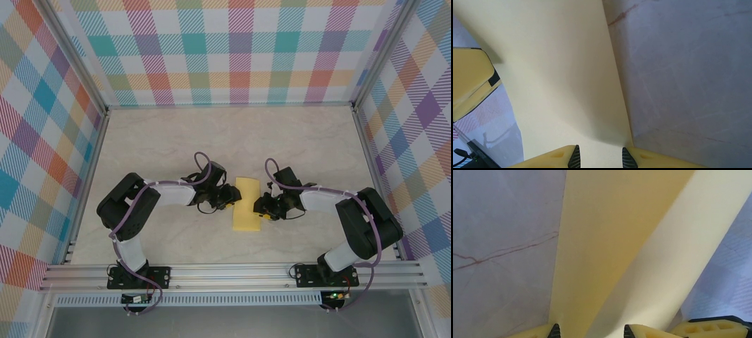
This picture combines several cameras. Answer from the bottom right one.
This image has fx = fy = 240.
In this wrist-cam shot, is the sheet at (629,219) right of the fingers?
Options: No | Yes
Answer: Yes
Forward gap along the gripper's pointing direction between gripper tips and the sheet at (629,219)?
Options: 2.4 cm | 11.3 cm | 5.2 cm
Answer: 2.4 cm
